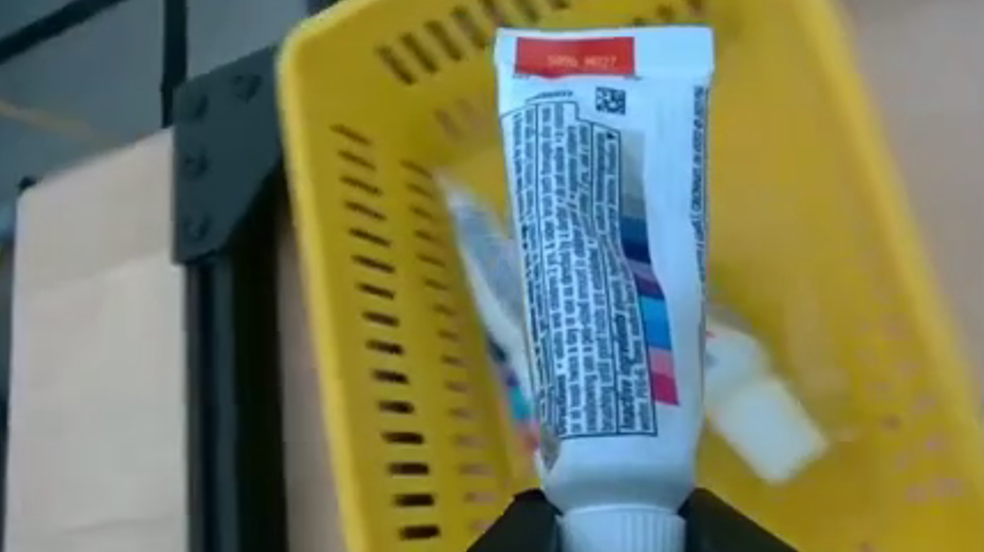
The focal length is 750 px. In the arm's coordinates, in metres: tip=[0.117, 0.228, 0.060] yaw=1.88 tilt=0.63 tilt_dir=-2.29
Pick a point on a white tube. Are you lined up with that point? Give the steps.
White tube: pixel (605, 309)
Spot straight below the gripper: (615, 516)
Offset right in the picture ≈ 0.005 m
Offset up in the picture ≈ 0.026 m
Picture right, in the arm's axes = (cos(yaw), sin(yaw)) = (cos(1.88), sin(1.88)) = (-0.304, 0.953)
Picture up, in the arm's axes = (-sin(yaw), cos(yaw)) = (-0.953, -0.304)
Move = offset right × picture right + offset up × picture up = 0.005 × (-0.304, 0.953) + 0.026 × (-0.953, -0.304) = (-0.026, -0.003) m
Goal = tip + move = (0.117, 0.228) + (-0.026, -0.003) = (0.091, 0.225) m
Length of the move = √((-0.026)² + (-0.003)²) = 0.026 m
Lined up (within 0.02 m)? 0.026 ≥ 0.02, so no
